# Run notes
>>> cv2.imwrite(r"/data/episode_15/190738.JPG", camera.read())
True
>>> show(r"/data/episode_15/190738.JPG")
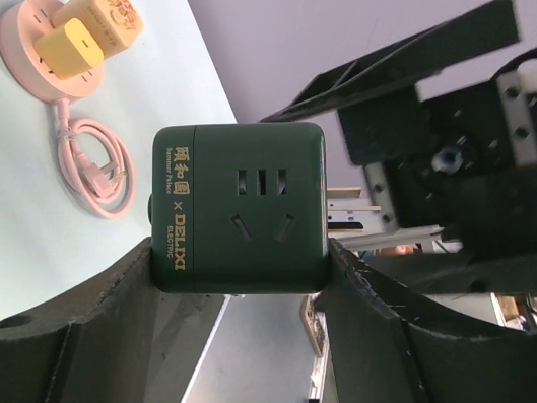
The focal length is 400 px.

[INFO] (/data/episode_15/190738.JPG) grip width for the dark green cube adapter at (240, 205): 5.6 cm
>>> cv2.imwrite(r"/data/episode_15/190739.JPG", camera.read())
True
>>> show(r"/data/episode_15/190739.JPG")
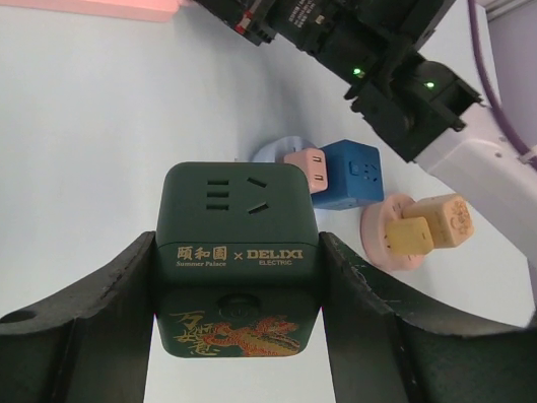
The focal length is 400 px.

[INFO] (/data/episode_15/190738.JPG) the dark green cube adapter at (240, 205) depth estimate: 12.3 cm
